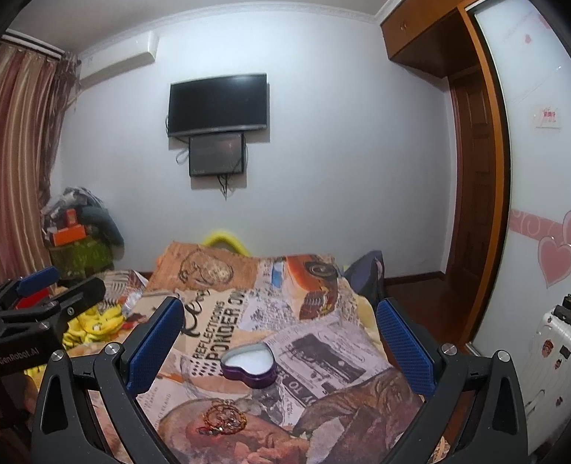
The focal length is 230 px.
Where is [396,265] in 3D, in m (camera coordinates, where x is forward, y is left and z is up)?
(1.855, -0.985, -0.295)

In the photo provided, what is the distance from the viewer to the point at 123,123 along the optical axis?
1370 mm

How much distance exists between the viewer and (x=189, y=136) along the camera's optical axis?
1438 millimetres

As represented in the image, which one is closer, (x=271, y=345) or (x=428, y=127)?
(x=271, y=345)

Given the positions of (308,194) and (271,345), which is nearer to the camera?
(271,345)

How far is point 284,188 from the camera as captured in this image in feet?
5.311

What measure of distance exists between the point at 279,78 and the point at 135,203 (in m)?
1.476

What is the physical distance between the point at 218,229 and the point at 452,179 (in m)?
2.121

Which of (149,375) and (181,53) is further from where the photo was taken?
(181,53)

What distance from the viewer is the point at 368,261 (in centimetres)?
158.6

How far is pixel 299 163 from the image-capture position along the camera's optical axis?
158.9cm

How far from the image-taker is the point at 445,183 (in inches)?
67.82

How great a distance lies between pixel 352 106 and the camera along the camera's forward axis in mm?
1518

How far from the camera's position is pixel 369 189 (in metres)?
1.674

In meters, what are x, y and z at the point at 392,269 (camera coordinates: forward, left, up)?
(1.858, -0.954, -0.324)

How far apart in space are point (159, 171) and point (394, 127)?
1888mm

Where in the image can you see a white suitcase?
(548, 358)

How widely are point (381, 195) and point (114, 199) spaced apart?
218.1 centimetres
